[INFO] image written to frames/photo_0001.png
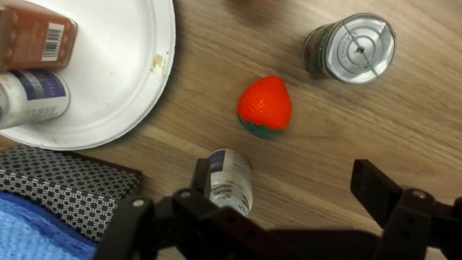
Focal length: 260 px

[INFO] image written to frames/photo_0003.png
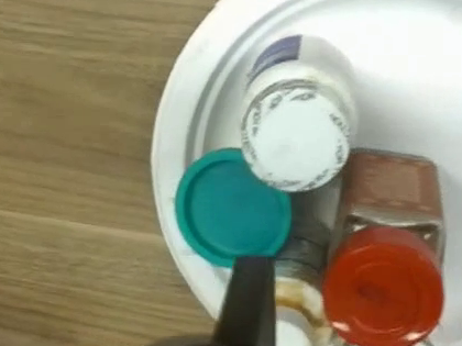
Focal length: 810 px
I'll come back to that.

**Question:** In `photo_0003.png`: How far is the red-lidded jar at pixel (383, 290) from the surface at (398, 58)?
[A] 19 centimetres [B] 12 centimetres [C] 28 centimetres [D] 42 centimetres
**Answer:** B

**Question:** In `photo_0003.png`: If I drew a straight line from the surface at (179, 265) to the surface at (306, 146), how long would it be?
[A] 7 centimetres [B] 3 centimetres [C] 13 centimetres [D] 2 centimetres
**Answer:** C

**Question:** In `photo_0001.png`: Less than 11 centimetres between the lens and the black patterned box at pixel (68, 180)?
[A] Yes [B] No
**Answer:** B

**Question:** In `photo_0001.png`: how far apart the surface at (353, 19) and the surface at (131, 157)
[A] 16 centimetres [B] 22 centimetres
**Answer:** B

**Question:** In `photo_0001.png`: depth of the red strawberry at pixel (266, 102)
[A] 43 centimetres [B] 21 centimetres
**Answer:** B

